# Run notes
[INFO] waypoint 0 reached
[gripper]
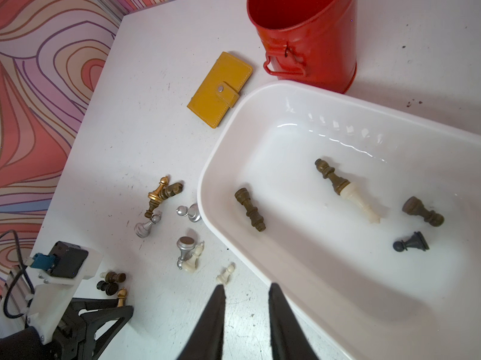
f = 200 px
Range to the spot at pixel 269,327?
Approx. 0.225 m

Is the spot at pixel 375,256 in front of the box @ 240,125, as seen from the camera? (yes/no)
Yes

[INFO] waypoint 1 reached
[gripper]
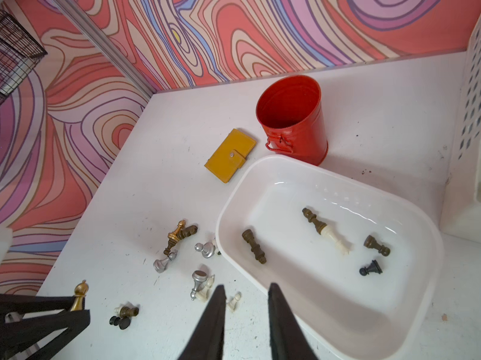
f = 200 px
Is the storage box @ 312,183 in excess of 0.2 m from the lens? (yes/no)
Yes

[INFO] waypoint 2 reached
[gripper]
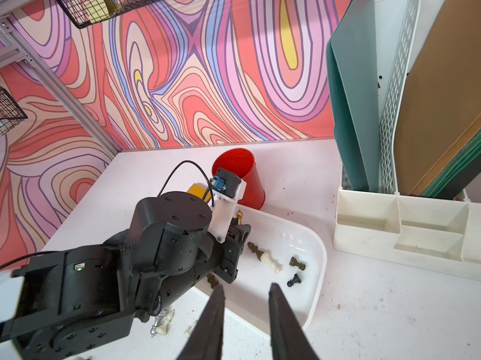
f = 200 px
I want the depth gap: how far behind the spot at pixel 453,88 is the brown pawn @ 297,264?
Approx. 0.116 m

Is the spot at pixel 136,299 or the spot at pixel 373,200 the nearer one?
The spot at pixel 136,299

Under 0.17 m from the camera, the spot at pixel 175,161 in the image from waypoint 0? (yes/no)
No

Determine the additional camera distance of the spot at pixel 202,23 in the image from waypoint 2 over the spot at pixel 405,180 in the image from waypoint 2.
Approx. 0.138 m

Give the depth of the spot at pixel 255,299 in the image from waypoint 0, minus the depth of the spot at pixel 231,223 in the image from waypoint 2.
-0.088 m

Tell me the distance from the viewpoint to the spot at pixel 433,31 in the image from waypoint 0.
Approx. 0.213 m

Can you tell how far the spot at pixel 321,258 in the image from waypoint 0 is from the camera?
Approx. 0.215 m

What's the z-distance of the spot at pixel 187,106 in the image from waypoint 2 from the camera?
Approx. 0.639 m

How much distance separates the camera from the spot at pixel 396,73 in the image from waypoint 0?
Approx. 0.220 m

